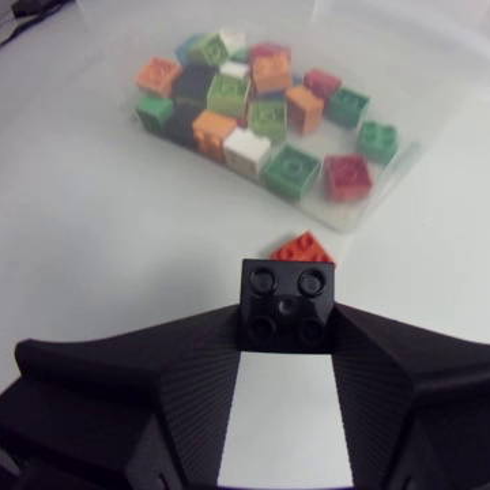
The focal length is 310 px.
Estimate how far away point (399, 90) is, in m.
0.10
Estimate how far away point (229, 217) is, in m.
0.23
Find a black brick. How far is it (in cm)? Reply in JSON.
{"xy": [290, 296], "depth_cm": 9.4}
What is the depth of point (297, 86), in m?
0.13
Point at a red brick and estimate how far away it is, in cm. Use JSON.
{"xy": [302, 248], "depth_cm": 20.2}
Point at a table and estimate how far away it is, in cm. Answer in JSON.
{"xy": [71, 259], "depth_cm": 20.3}
